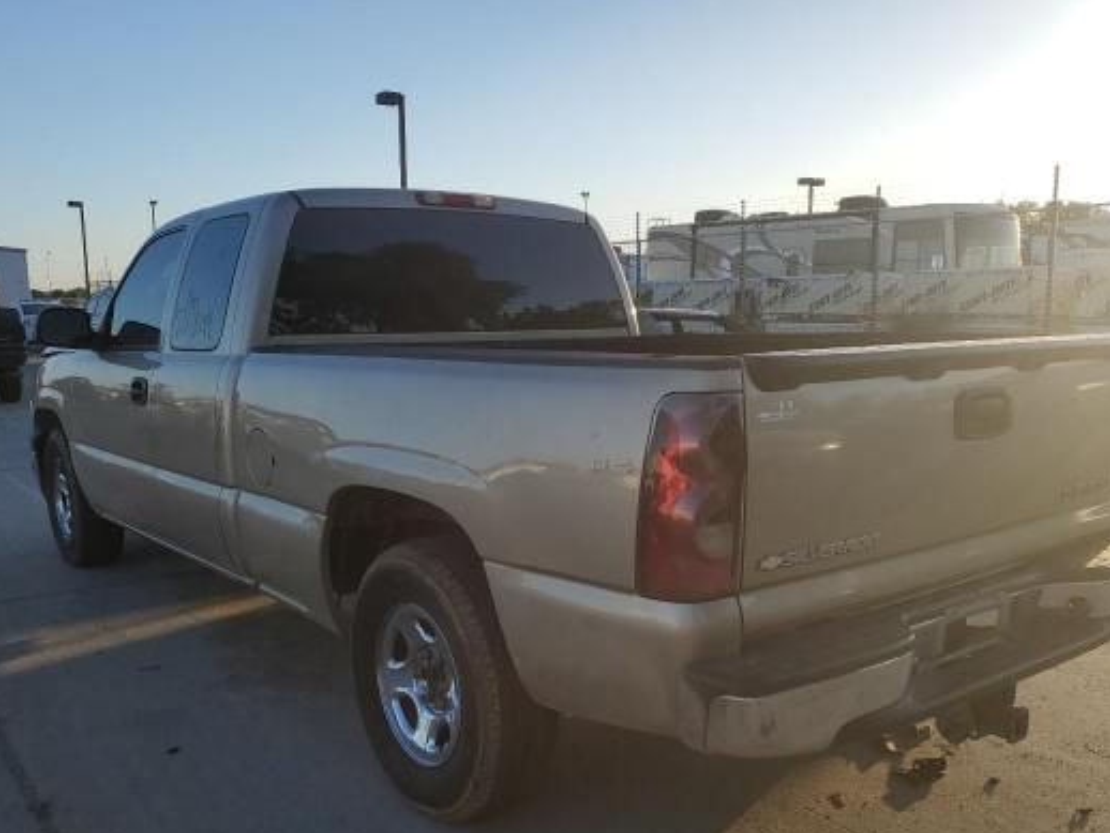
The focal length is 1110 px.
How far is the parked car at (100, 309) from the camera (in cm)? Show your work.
Endpoints: (108, 284), (92, 327)
Real size ≈ 25.2 cm
Size in pixels = √((108 − 92)² + (327 − 284)²) = 46 px
Distance from the camera = focal length × real size ÷ size in pixels = 1110 × 25.2 ÷ 46 = 608.1 cm
